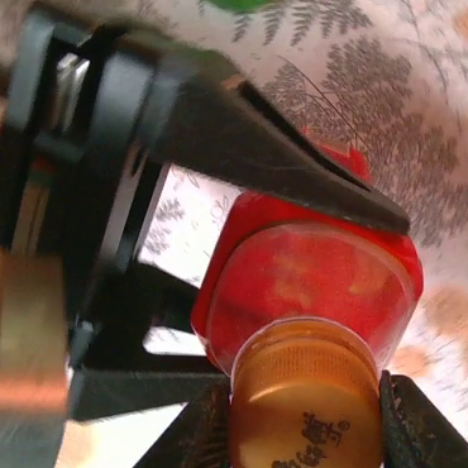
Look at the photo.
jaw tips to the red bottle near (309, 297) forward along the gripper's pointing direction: 0.031 m
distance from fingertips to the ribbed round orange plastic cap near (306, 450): 0.018 m
